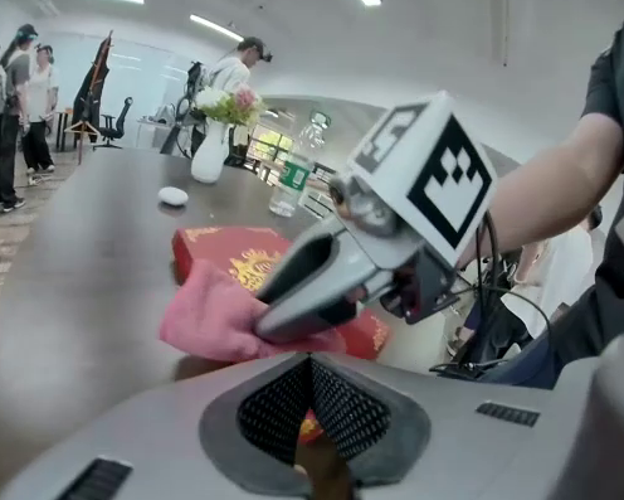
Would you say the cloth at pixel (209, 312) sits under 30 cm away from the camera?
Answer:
Yes
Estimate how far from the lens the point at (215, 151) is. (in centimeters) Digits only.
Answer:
55.6
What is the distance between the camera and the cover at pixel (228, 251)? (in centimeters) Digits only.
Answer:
23.8
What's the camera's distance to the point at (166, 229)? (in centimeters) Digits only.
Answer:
29.0
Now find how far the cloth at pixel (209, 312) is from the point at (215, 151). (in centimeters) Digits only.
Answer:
61.8
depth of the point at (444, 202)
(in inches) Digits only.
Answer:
4.0
